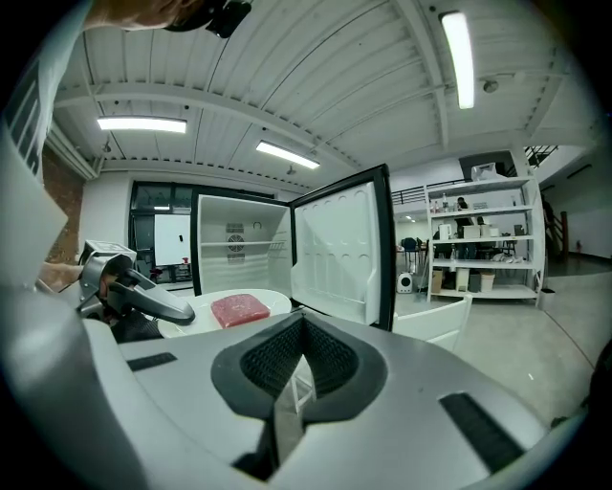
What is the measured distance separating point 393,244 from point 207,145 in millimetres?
3115

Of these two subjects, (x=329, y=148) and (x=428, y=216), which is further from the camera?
(x=329, y=148)

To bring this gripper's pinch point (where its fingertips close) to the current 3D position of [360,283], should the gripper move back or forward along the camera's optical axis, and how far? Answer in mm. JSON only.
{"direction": "forward", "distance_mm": 276}

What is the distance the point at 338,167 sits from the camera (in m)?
3.154

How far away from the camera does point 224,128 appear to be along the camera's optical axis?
1704 mm

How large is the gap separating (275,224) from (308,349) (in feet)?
2.167

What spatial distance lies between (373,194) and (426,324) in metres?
0.437

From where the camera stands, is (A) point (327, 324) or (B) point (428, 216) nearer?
(A) point (327, 324)

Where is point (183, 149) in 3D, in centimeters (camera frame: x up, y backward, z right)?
(173.6, -189.4, -222.8)

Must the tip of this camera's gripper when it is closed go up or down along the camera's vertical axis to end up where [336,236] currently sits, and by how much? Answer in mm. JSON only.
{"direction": "up", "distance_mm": 77}

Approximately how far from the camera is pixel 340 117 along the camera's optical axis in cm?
168.5

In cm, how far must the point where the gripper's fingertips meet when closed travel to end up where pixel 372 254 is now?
30.9

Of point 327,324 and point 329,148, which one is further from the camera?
point 329,148

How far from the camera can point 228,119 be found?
1.529 m

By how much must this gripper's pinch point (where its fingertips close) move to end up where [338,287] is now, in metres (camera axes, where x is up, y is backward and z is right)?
(-0.085, -0.338, 0.116)

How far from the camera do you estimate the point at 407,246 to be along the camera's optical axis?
3601mm

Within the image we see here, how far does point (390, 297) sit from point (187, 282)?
3206mm

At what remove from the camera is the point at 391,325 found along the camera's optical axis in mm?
314

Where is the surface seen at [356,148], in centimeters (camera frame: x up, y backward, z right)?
(190.0, -248.2, 102.3)

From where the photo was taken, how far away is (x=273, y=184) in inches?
148.11

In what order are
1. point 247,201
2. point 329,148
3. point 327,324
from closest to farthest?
point 327,324
point 247,201
point 329,148

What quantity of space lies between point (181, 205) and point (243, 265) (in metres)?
3.236

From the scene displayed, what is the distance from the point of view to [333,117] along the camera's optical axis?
1694mm

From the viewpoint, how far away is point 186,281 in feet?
7.486

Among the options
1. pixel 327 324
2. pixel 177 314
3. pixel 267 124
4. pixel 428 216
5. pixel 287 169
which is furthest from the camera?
pixel 287 169

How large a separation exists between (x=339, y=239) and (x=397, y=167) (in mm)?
3449

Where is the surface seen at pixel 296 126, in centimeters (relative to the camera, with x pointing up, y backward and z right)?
(182.9, -188.5, -12.1)
